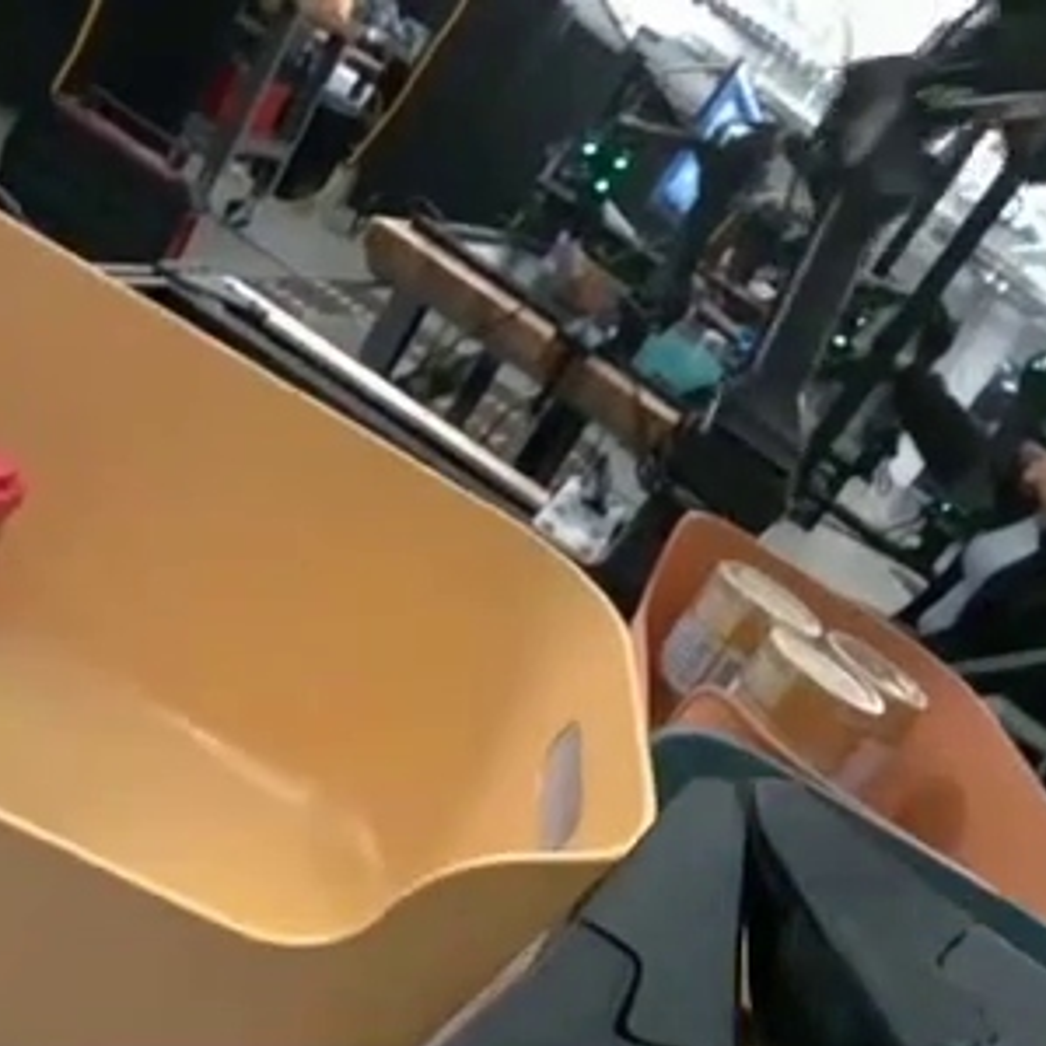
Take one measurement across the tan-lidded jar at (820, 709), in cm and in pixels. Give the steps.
Real size ≈ 5.9 cm
Edges: (757, 655), (860, 743)
Apparent size = √((860 - 757)² + (743 - 655)²) = 135 px
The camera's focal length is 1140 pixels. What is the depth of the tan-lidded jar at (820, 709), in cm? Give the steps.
Distance = focal length · real size / apparent size = 1140 · 5.9 / 135 = 49.8 cm
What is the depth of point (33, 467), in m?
0.350
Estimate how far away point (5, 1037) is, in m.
0.237
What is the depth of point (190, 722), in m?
0.381
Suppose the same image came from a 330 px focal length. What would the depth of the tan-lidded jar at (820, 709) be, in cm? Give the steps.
Distance = focal length · real size / apparent size = 330 · 5.9 / 135 = 14.4 cm
